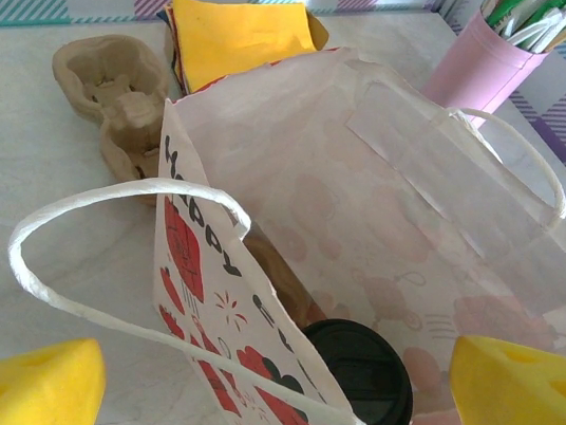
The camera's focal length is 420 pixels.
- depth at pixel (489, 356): 7.9 centimetres
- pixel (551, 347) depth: 21.9 centimetres
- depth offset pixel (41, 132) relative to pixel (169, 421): 10.2 centimetres
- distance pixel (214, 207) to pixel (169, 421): 26.6 centimetres
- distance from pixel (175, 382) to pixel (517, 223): 29.1 centimetres
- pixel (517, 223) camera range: 21.1 centimetres
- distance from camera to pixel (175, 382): 35.5 centimetres
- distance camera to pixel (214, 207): 14.8 centimetres
